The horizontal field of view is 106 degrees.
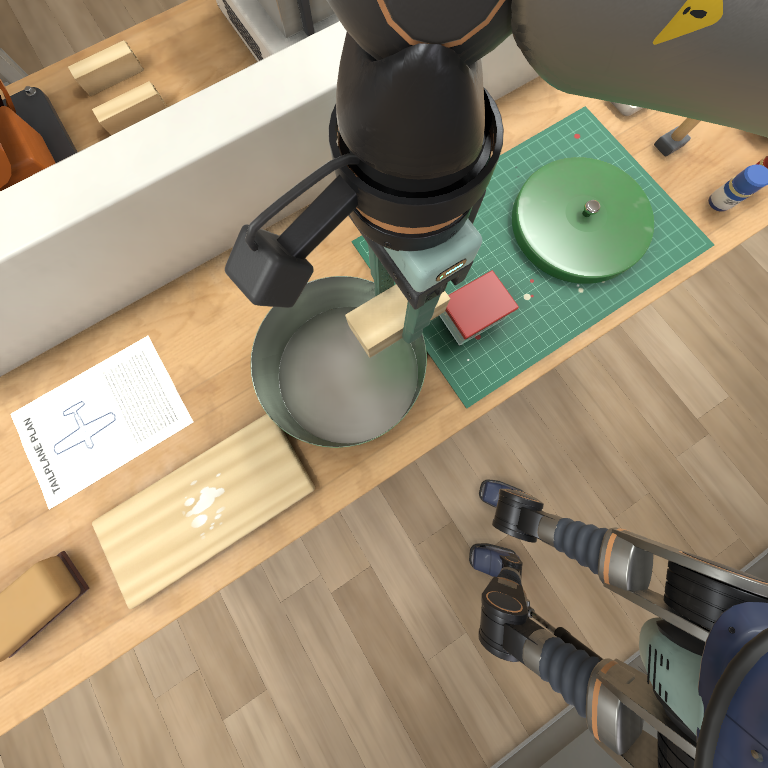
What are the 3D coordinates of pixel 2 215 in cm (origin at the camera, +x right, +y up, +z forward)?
(-40.0, 17.7, 29.9)

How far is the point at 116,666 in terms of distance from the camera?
3.656 ft

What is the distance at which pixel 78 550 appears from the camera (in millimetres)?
365

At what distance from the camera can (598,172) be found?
0.427 metres

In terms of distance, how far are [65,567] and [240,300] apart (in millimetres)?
401

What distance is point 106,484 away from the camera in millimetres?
379

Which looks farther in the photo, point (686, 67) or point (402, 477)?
point (402, 477)

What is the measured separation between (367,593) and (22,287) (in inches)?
51.41

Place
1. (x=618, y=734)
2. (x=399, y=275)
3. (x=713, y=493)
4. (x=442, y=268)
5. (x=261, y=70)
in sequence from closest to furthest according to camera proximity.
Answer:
(x=442, y=268) < (x=399, y=275) < (x=261, y=70) < (x=618, y=734) < (x=713, y=493)

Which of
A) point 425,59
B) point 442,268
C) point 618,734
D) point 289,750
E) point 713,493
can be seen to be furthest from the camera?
point 713,493

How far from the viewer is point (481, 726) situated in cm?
107.0

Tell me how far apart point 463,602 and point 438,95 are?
1458mm

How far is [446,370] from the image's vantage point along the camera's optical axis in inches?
15.60

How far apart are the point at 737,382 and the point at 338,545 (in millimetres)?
1894

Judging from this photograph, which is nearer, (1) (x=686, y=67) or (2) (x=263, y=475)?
(1) (x=686, y=67)

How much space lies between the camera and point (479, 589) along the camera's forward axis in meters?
1.147

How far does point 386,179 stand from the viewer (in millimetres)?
107

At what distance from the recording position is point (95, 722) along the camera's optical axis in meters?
1.084

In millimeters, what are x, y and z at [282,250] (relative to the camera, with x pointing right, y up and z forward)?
(-41, 54, 116)

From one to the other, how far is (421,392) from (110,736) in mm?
1837

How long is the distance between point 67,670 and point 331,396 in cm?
45.2

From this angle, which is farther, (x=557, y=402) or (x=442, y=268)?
(x=557, y=402)

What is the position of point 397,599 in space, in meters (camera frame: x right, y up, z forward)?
(0.054, -0.864, 1.144)
